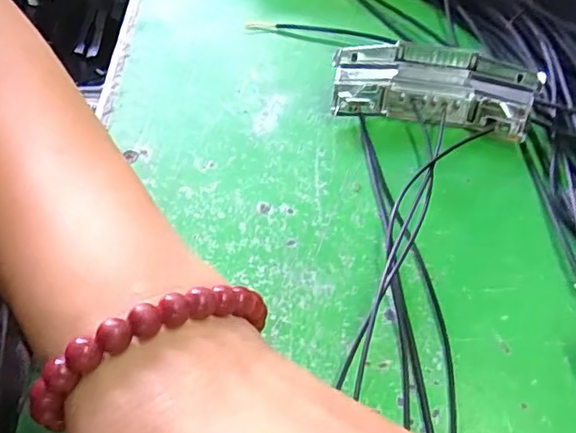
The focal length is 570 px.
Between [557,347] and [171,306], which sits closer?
[171,306]

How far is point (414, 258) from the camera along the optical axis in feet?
0.804

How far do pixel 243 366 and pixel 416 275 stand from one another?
12.1 centimetres

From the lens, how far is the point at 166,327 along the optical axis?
5.42 inches

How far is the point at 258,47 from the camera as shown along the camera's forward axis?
0.338 m

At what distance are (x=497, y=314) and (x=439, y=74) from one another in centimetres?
12.8

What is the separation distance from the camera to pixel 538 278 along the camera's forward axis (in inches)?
9.35

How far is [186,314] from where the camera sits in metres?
0.140

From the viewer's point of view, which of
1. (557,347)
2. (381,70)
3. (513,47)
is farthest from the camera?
(513,47)

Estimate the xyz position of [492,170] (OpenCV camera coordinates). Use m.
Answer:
(0.098, -0.022, 0.273)

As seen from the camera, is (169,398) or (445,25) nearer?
(169,398)

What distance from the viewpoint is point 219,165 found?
284 mm

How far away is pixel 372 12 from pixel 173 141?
15.9 cm

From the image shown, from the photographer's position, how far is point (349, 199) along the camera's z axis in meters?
0.266

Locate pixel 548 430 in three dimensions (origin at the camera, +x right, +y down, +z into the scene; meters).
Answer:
(0.092, 0.075, 0.201)

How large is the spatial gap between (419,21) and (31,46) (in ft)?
0.756

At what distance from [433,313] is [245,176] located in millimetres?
109

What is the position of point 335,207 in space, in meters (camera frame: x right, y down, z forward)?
(0.022, -0.004, 0.264)

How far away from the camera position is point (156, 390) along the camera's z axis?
126mm

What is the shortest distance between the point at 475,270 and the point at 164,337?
0.502 ft

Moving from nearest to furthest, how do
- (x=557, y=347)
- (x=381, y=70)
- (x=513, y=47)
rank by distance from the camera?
(x=557, y=347) < (x=381, y=70) < (x=513, y=47)

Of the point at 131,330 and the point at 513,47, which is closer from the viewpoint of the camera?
the point at 131,330

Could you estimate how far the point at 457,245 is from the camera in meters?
0.250
